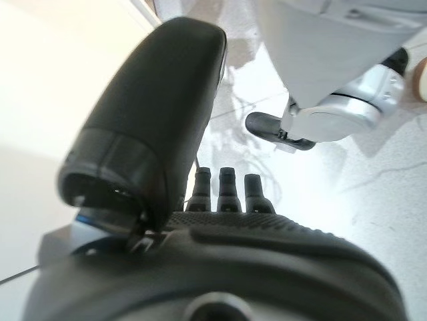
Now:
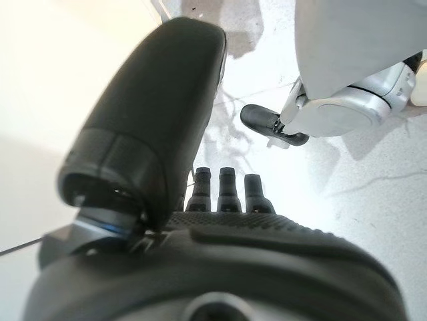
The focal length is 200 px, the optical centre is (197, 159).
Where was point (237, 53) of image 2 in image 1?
[238, 64]
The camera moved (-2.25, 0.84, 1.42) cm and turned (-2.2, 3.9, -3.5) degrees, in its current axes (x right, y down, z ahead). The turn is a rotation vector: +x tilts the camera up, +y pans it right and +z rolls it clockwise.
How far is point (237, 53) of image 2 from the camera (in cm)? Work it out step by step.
In image 1: (238, 64)
Lens distortion: small
Without the rotation = (238, 64) rotated by (2.2, -3.9, 3.5) degrees = (231, 58)
Shift in x = 231 - 237 = -6 px, too small to triangulate
Depth by eye ≈ 73.7 cm
